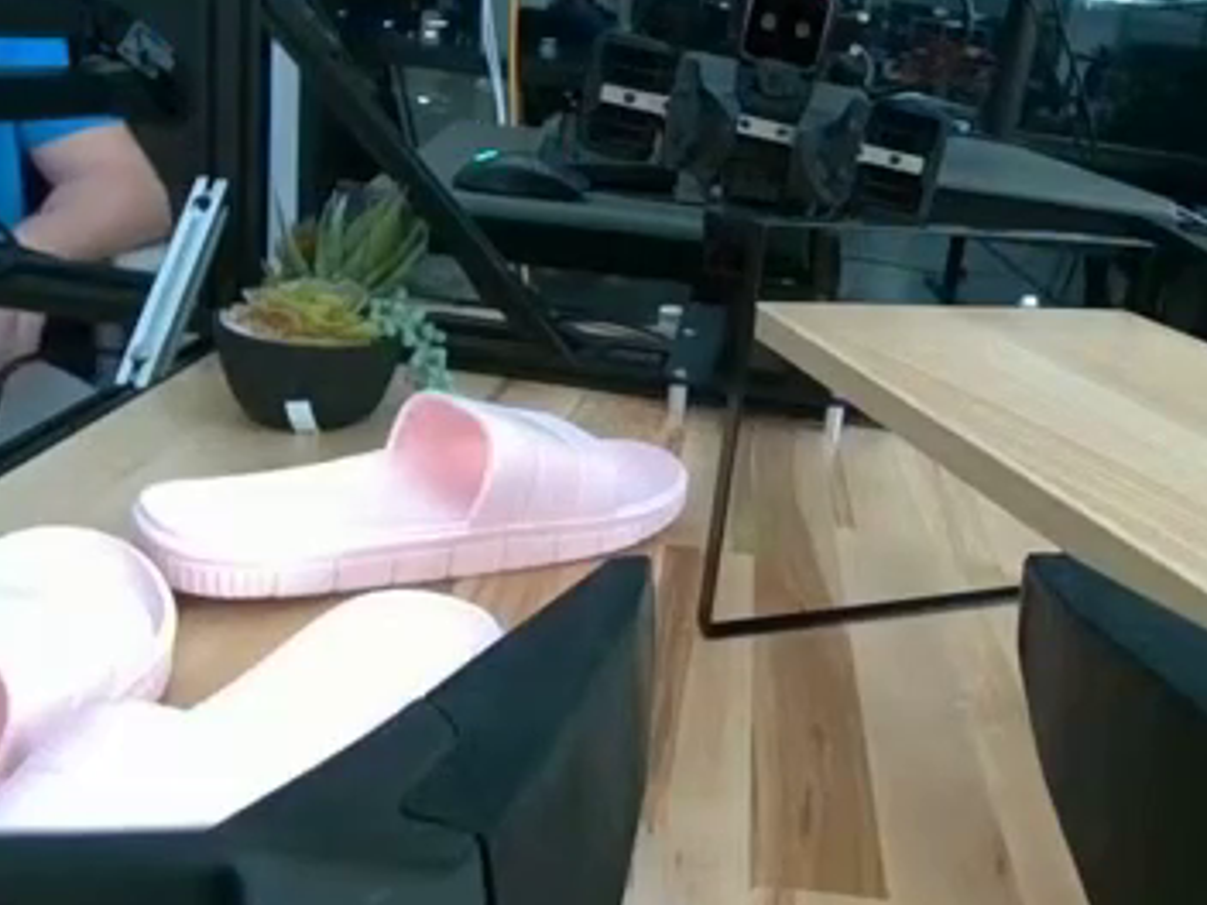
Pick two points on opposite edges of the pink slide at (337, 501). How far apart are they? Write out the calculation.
Physical span: about 24.9 cm
Endpoints: (137, 531), (669, 452)
Span in pixels = sqrt((669 - 137)^2 + (531 - 452)^2) = 538 px
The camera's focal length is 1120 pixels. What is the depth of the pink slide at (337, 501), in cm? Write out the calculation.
Distance = focal length * physical span / span in pixels = 1120 * 24.9 / 538 = 51.8 cm
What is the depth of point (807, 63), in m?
0.57
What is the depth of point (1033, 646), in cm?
10.1
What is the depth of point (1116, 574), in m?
0.26
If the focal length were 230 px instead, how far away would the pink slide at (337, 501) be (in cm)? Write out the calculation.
Distance = focal length * physical span / span in pixels = 230 * 24.9 / 538 = 10.6 cm
